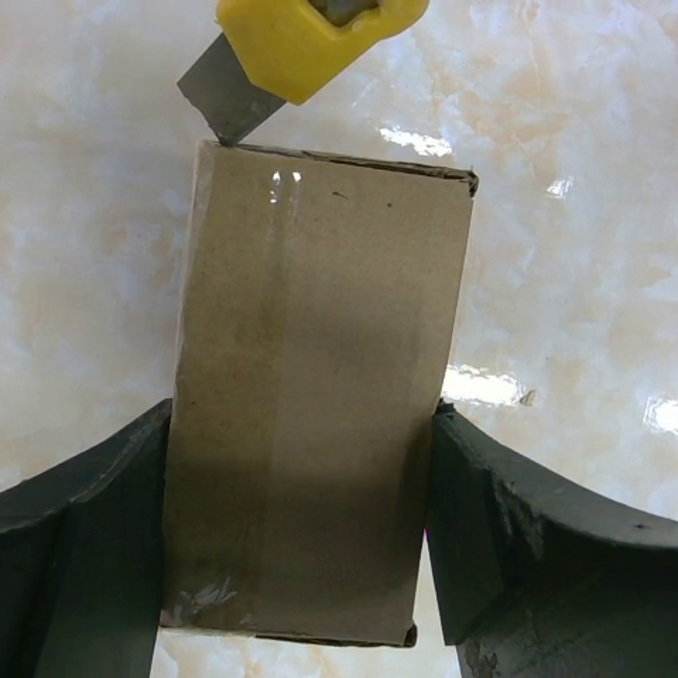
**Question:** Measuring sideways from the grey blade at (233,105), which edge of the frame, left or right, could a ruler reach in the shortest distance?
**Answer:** left

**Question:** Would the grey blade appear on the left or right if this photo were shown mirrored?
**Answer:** right

